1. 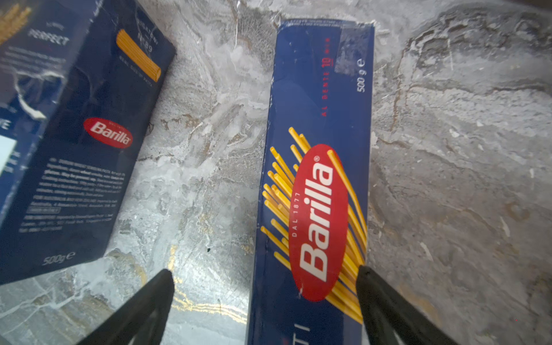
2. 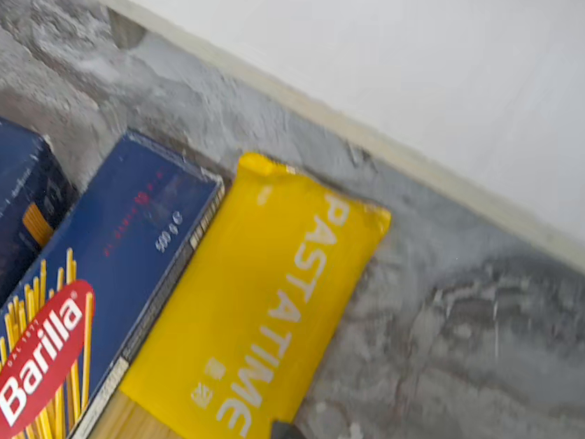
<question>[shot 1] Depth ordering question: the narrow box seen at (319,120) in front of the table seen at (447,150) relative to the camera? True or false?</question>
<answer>True.</answer>
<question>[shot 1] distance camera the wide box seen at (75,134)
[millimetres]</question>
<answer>123 mm.</answer>
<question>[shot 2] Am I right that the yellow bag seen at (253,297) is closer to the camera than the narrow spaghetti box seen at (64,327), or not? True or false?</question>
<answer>False.</answer>
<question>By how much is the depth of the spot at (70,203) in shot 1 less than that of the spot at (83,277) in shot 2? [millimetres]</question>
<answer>101 mm.</answer>
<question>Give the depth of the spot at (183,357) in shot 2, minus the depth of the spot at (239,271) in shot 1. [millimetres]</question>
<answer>86 mm.</answer>
